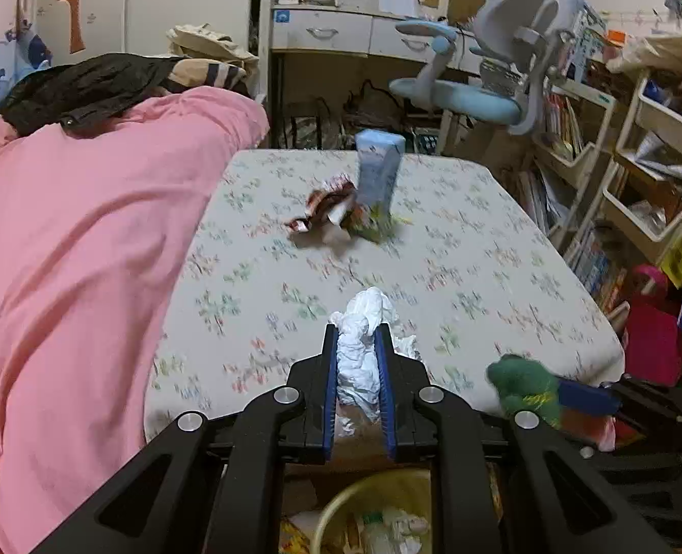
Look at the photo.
How far from the camera would you say the crumpled red-brown wrapper seen at (327, 212) is?
Answer:
0.33 meters
How far from the camera would you say the blue chair seen at (488, 77) is?
Answer:
0.67 meters
How far from the camera would you say the floral table seen at (457, 251) is?
Answer:
0.38 meters
